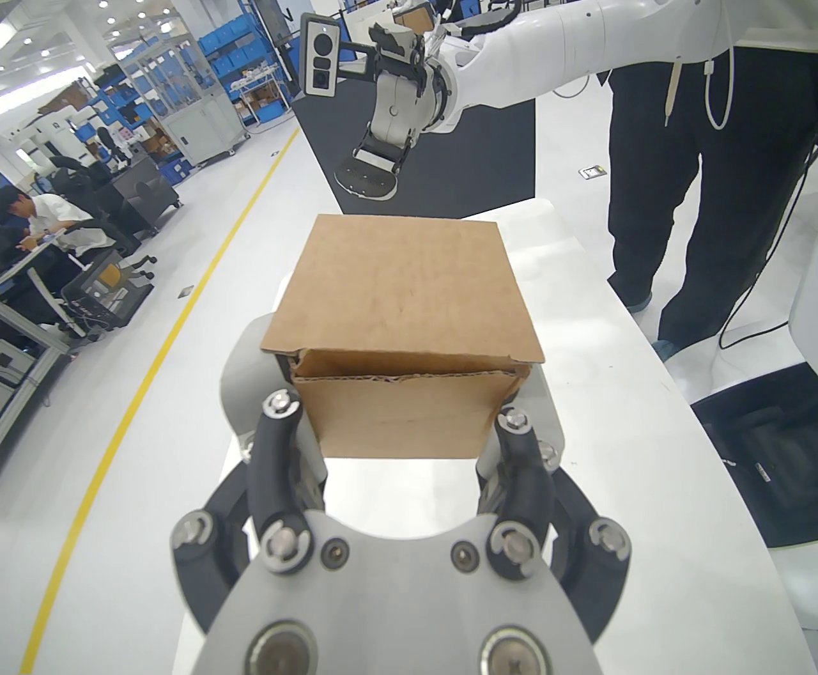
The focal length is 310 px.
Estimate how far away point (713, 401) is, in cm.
58.8
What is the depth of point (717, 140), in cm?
48.3
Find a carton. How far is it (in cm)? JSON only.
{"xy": [399, 293], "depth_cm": 10.8}
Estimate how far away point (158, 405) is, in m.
1.60
